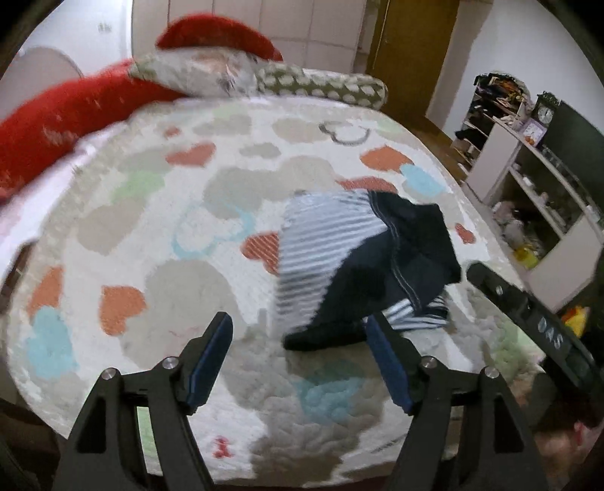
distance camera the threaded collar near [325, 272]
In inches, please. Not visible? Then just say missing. missing
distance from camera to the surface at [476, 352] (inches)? ~7.2 inches
